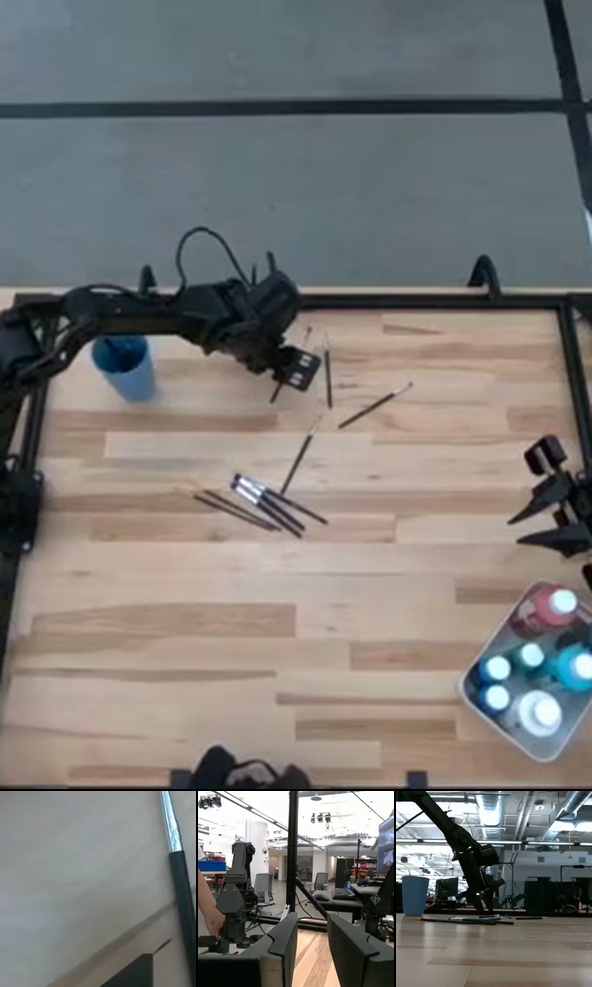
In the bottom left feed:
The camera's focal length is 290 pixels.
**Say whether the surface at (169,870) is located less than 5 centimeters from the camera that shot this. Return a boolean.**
false

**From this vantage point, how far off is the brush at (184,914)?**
Looks like 11.2 centimeters.

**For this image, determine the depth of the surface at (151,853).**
Roughly 11.6 centimeters.

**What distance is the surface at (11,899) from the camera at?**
I'd estimate 11.6 centimeters.

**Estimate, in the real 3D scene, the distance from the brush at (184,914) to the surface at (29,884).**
Around 5.9 centimeters, point to point.

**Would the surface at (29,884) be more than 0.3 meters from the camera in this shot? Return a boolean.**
false

